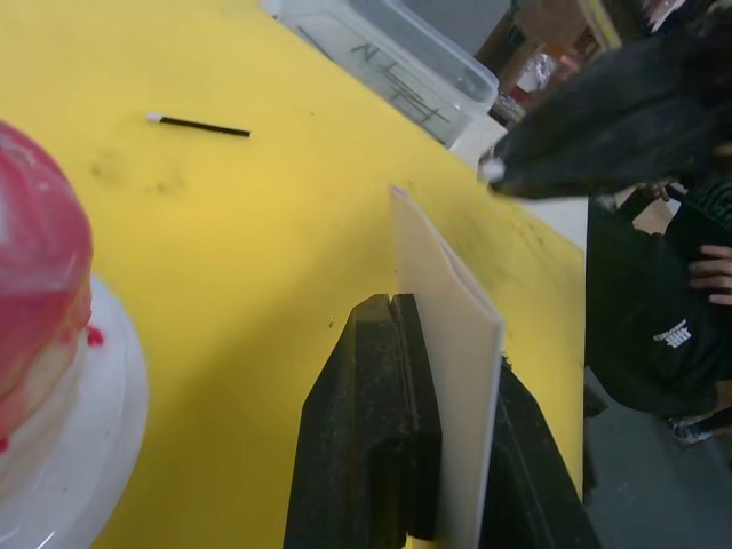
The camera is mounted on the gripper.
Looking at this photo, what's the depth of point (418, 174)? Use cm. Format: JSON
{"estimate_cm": 33.1}

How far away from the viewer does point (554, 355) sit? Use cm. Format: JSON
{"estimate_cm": 27.4}

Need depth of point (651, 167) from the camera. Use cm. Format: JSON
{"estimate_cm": 11.3}

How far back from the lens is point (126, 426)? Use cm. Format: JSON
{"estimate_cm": 12.2}

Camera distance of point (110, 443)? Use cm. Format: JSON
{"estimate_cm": 11.7}

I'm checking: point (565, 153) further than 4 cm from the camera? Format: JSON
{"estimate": true}

